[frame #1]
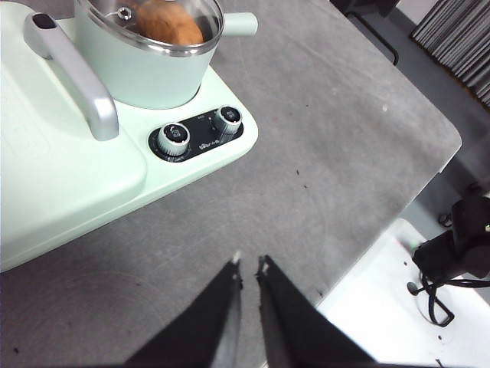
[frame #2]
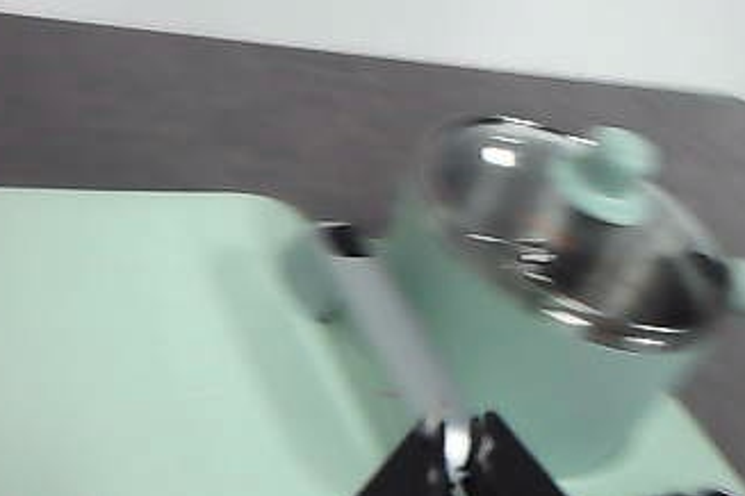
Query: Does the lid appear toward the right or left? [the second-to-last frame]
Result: left
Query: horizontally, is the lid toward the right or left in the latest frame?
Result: right
